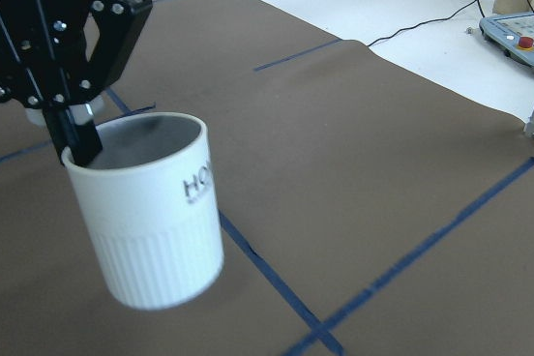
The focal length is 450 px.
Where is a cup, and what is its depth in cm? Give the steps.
Pixel: (153, 223)
Edges: (88, 232), (213, 189)
Size in the image = √((213 − 88)² + (232 − 189)²) = 132 px
Real size ≈ 8.6 cm
Depth = focal length × real size / size in the image = 450 × 8.6 / 132 = 29.3 cm
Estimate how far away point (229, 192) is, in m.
0.494
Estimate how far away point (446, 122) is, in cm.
60.2
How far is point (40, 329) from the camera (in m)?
0.362
